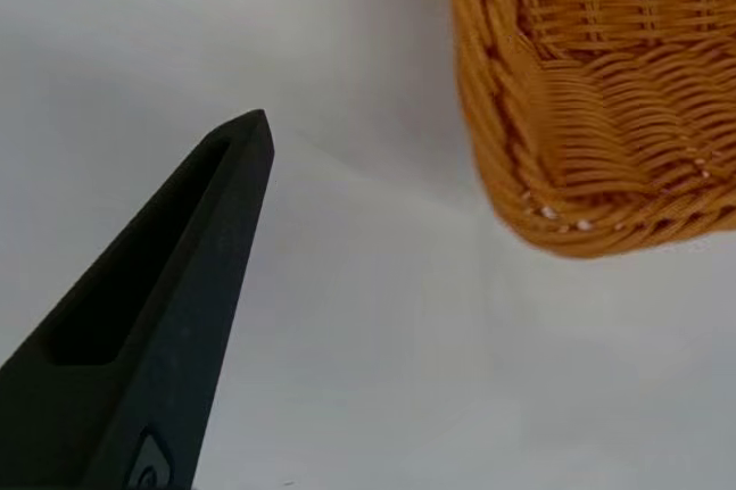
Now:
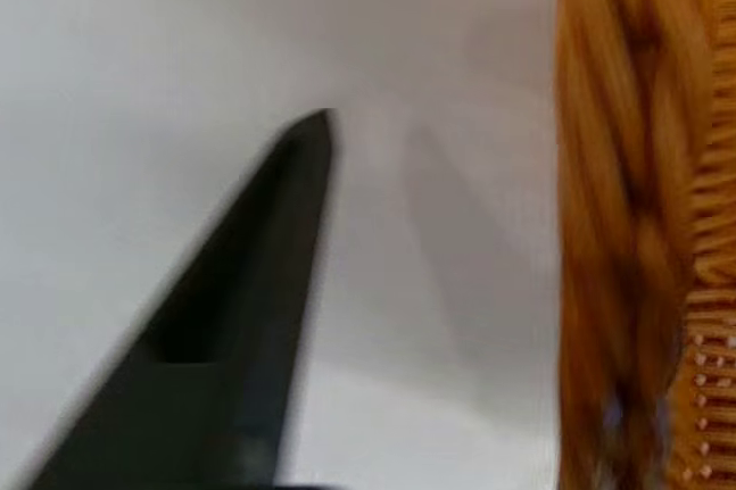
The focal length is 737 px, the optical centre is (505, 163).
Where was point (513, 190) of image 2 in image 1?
[428, 13]
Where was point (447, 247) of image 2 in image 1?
[387, 57]
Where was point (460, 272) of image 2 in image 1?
[398, 77]
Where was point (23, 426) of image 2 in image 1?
[84, 219]
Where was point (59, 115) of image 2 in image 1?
out of view
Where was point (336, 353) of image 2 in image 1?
[315, 147]
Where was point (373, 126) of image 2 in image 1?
out of view
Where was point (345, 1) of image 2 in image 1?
out of view
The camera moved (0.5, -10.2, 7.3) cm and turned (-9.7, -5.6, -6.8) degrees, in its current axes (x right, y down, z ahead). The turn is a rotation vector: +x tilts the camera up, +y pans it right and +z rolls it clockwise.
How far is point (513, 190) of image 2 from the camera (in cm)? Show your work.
Same point in image 1: (428, 13)
Lens distortion: small
Without the rotation = (428, 13) rotated by (9.7, 5.6, 6.8) degrees = (525, -126)
Shift in y = -126 − 190 = -316 px
Pixels from centre = -126 − 163 = -289 px
Depth = (focal length × move down − pixels from centre × move ahead) / shift = (737 × (-10.2) − (-289) × 7.3) / (-316) = (-7517.4 − (-2109.7)) / (-316) = -5407.7 / (-316) = 17.1 cm
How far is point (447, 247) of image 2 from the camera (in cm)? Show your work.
Same point in image 1: (387, 57)
Lens distortion: small
Without the rotation = (387, 57) rotated by (9.7, 5.6, 6.8) degrees = (478, -82)
Shift in y = -82 − 247 = -329 px
Pixels from centre = -82 − 163 = -245 px
Depth = (focal length × move down − pixels from centre × move ahead) / shift = (737 × (-10.2) − (-245) × 7.3) / (-329) = (-7517.4 − (-1788.5)) / (-329) = -5728.9 / (-329) = 17.4 cm
